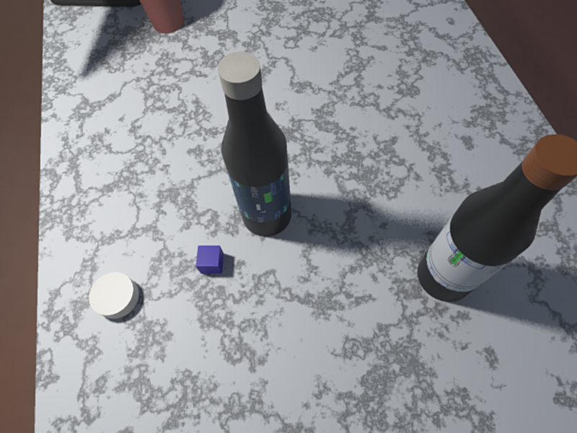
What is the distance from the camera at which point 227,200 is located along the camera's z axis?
50.6 centimetres

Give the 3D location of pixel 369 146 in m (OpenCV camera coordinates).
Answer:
(0.106, -0.092, 0.534)

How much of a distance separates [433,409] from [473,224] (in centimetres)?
19.7

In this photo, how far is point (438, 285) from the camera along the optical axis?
41.3cm

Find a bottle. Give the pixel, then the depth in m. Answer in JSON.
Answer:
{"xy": [254, 148], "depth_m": 0.341}

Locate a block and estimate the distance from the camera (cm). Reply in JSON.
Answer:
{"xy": [210, 259], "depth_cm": 44.6}

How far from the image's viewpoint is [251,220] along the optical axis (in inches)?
17.72

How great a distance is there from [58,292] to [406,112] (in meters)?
0.49

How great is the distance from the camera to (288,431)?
1.284 feet

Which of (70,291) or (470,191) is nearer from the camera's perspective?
(70,291)

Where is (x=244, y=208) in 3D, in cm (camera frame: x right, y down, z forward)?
(-4.7, -0.8, 43.2)

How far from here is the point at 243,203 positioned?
420 mm

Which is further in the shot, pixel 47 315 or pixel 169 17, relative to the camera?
pixel 169 17

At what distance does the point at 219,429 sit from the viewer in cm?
39.5

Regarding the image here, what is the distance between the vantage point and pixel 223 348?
42.8 centimetres

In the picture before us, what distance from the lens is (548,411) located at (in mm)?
390

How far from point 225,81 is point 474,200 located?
0.686 ft

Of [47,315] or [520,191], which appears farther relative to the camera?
[47,315]

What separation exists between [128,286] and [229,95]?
25.5 centimetres

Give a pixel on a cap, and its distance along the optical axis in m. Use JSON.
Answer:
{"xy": [113, 295], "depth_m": 0.439}
